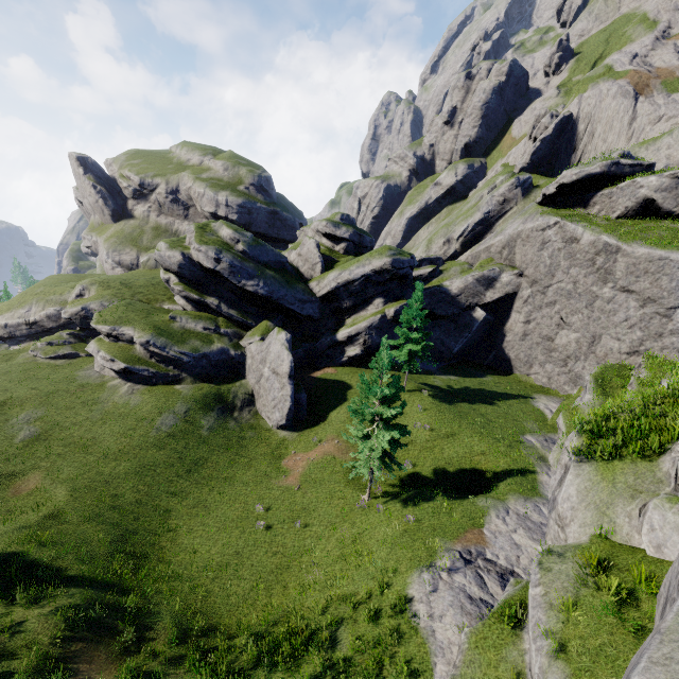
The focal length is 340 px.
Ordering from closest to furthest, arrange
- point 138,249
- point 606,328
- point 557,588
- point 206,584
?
point 557,588, point 206,584, point 606,328, point 138,249

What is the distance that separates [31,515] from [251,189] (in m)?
53.6

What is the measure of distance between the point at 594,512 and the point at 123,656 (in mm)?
18901

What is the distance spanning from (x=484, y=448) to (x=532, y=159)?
164 feet

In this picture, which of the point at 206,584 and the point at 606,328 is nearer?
the point at 206,584

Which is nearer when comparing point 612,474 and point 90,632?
point 612,474

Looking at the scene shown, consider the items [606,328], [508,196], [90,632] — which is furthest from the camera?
[508,196]

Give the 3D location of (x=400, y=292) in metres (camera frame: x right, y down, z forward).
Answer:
(6.75, -5.22, 37.56)

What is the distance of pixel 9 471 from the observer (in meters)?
22.2

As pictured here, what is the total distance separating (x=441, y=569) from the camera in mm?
14617

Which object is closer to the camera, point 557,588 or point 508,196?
point 557,588

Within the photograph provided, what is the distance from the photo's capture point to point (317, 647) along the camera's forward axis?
1257 cm

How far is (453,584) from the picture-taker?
13766 mm

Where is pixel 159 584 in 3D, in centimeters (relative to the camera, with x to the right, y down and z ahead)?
(-931, 1266, 1758)

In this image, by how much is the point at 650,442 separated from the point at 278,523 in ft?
64.5

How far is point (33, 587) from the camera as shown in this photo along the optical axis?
15.2 metres

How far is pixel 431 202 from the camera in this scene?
6712 centimetres

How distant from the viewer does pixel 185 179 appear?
5831 centimetres

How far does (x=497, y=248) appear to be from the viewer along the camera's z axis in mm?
42062

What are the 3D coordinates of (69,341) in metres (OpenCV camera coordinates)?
(-30.45, 0.18, 38.28)

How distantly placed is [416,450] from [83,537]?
72.3 feet

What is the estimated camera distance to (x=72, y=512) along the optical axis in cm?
2036

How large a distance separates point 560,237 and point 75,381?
49.1 meters
